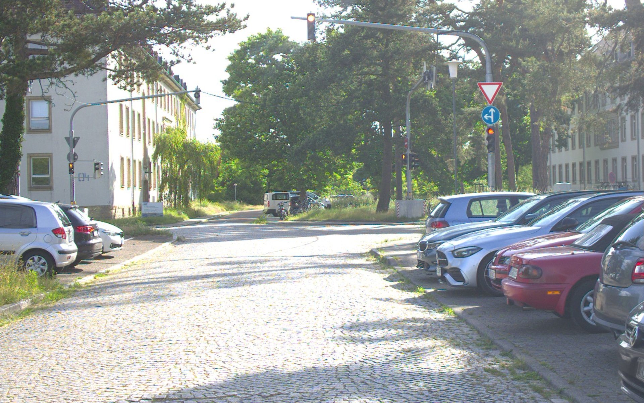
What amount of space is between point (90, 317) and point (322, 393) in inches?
256

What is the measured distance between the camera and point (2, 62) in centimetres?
3773

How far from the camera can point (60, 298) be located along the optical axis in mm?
18060

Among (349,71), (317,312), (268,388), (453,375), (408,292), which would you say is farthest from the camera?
(349,71)

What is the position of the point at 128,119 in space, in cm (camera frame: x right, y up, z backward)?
(-1227, 494, -7365)

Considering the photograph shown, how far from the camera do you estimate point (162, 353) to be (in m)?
11.0

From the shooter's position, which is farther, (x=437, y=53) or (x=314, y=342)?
(x=437, y=53)

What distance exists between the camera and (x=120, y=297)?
17.7 metres

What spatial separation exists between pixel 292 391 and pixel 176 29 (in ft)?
114

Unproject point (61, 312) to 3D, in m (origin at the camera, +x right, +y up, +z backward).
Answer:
(-3.54, -1.57, -15.76)

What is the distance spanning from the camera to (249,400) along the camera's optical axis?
8.52 m

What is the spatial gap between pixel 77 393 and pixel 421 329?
511 centimetres

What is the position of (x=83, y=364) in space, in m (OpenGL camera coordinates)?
(-2.17, -1.51, -10.51)

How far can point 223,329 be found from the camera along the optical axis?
1275 centimetres

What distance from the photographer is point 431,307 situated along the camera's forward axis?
52.2 ft

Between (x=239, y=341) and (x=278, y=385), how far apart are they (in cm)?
267

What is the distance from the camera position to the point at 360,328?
1288 centimetres

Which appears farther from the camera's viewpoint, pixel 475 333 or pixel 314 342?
pixel 475 333

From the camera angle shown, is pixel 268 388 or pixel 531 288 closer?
pixel 268 388

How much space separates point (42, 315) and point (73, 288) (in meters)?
4.25

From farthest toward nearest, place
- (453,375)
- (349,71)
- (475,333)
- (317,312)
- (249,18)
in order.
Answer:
(349,71) > (249,18) > (317,312) > (475,333) > (453,375)

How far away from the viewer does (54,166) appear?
72.8 meters

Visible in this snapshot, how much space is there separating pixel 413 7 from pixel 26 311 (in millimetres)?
48930
